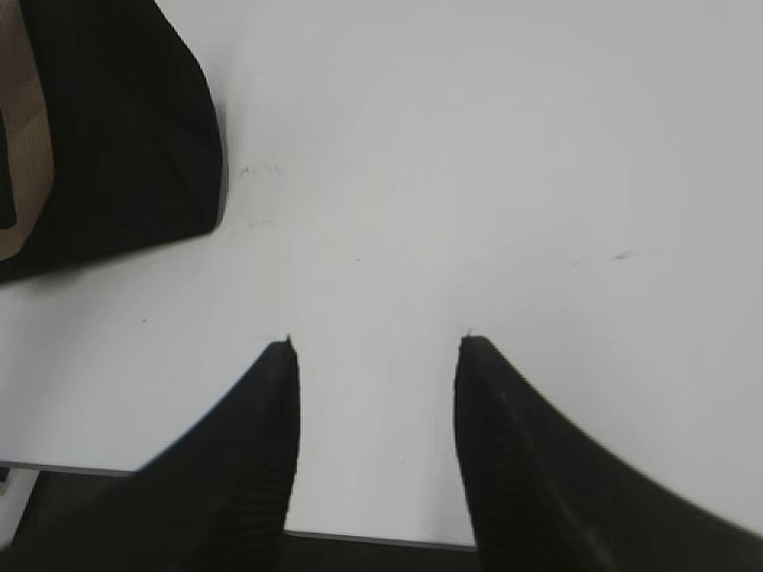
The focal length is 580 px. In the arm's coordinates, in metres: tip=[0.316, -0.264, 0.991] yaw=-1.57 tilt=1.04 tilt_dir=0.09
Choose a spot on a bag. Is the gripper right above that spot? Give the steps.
Bag: at (136, 148)
Going straight down, the gripper lands at: (435, 555)
Offset right in the image ≈ -0.169 m
Offset up in the image ≈ 0.228 m
Image right, in the arm's axes = (cos(yaw), sin(yaw)) = (cos(-1.57), sin(-1.57)) = (0.001, -1.000)
Image up, in the arm's axes = (-sin(yaw), cos(yaw)) = (1.000, 0.001)
Move = offset right × image right + offset up × image up = -0.169 × (0.001, -1.000) + 0.228 × (1.000, 0.001) = (0.228, 0.169) m
Goal = tip + move = (0.316, -0.264) + (0.228, 0.169) = (0.544, -0.095) m
Length of the move = √(0.228² + 0.169²) = 0.284 m
Lined up (within 0.02 m)? 0.284 ≥ 0.02, so no
